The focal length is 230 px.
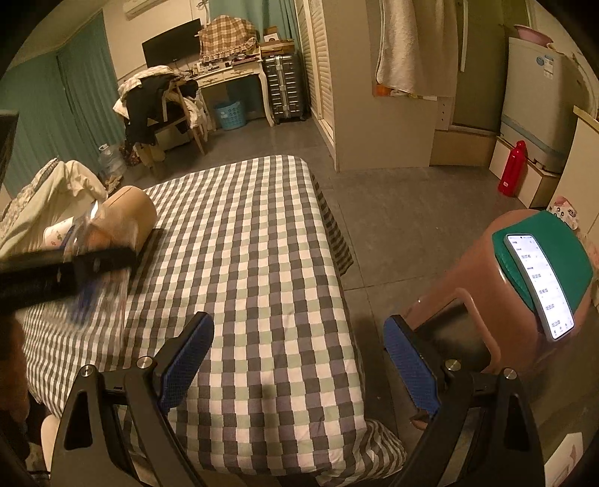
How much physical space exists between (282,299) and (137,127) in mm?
1751

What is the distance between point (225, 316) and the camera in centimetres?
17.4

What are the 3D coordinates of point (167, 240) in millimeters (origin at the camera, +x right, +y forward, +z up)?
(-164, 252, 13)

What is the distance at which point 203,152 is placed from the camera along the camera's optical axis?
5.901 feet

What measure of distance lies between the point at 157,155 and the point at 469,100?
2.416 meters

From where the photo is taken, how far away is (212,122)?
2.229 metres

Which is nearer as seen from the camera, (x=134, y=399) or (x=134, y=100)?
(x=134, y=399)

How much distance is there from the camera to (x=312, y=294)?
18.0cm

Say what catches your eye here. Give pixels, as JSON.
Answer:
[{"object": "glass", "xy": [90, 225]}, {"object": "brown stool", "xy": [524, 285]}]

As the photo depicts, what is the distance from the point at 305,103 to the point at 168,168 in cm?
148.8

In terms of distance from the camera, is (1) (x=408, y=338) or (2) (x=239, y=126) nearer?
(1) (x=408, y=338)

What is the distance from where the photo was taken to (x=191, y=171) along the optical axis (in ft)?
5.323

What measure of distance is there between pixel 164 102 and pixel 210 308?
1.665m

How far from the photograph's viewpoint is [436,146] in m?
1.158

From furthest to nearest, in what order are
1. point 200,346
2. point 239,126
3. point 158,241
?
point 239,126, point 158,241, point 200,346

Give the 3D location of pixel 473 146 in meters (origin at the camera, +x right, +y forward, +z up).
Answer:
(1.184, 1.128, 0.718)

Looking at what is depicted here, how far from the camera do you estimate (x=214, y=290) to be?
19.4cm

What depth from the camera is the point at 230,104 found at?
2.021 metres
